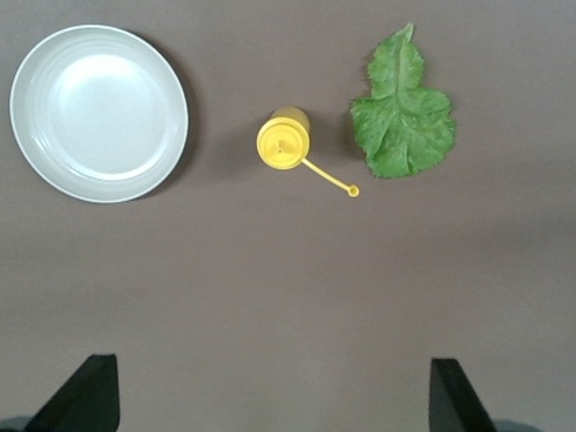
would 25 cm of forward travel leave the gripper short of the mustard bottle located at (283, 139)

yes

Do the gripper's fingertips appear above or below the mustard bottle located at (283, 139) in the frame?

below

